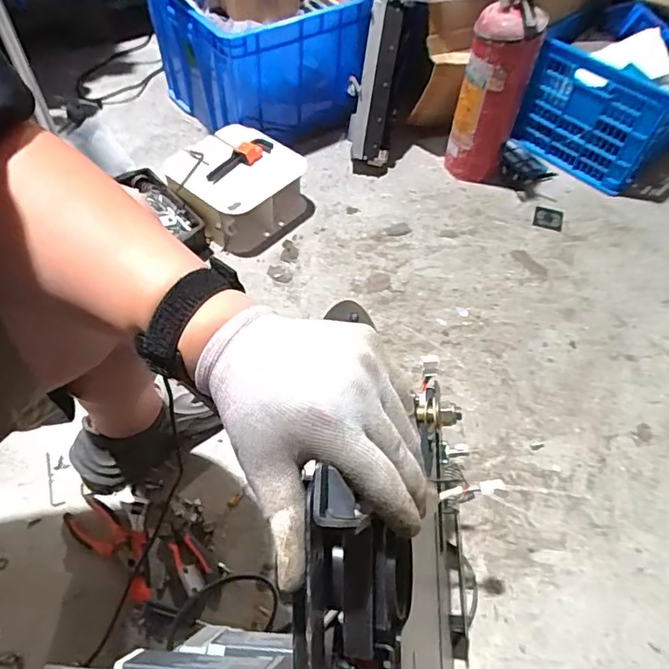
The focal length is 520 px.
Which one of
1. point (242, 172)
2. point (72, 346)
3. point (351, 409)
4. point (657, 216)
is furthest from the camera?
point (657, 216)

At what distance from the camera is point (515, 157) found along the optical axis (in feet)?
4.394

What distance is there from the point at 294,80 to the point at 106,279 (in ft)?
3.485

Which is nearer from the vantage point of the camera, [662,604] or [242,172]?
[662,604]

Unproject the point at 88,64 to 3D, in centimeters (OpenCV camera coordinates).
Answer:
(-73.6, -80.9, 155.2)

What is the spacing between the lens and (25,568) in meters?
0.742

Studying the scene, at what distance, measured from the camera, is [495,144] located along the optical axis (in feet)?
4.007

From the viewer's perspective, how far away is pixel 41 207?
316 millimetres

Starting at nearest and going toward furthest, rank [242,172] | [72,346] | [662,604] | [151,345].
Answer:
[151,345] < [72,346] < [662,604] < [242,172]

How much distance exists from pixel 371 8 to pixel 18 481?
1.146 metres

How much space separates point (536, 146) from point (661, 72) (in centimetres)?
33.2

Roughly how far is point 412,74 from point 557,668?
1.179m

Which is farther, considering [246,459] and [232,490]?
[232,490]

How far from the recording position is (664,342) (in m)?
1.015

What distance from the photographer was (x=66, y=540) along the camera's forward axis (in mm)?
744

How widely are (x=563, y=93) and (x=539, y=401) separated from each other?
812mm

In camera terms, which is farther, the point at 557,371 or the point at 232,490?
the point at 557,371

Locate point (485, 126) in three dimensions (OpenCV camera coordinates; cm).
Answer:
(34.4, -47.3, 117.9)

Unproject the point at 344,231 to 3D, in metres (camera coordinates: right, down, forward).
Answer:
(0.022, -0.236, 1.181)

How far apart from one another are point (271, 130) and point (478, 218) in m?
0.527

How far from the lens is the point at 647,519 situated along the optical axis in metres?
0.807

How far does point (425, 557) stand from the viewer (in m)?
0.688

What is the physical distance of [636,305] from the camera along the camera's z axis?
105.7 cm
